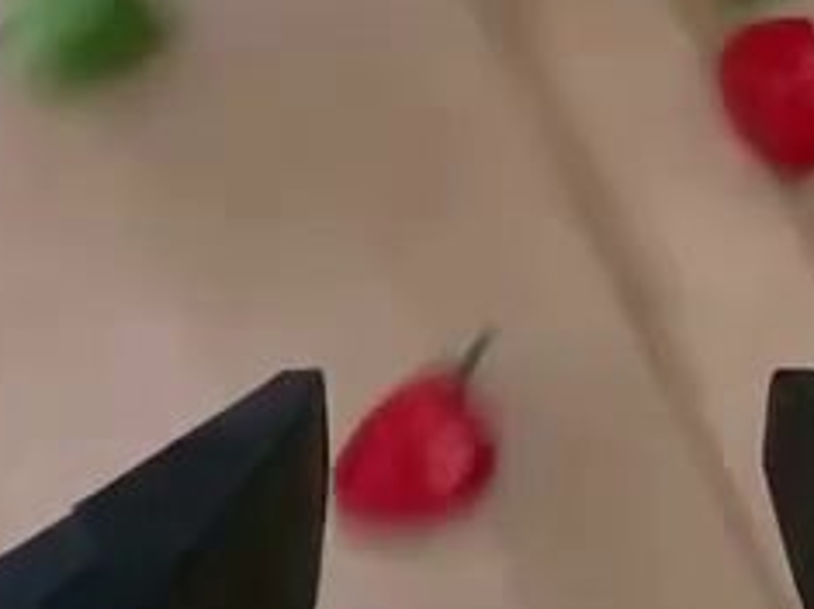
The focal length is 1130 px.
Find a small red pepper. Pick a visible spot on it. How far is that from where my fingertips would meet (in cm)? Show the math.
Where the fingertips would meet: at (560, 441), depth ≈ 11.0 cm
Small red pepper: at (413, 475), depth ≈ 22.2 cm
Ahead = object depth - fingertip depth = 22.2 - 11.0 = 11.2 cm
Right of the fingertips ≈ -1.9 cm
Down from the fingertips ≈ 2.6 cm
Straight-line distance = sqrt(ahead^2 + right^2 + down^2) = sqrt(11.2^2 + (-1.9)^2 + 2.6^2) = 11.7 cm
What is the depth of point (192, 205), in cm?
26.3
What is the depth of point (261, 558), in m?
0.08
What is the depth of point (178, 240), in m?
0.26
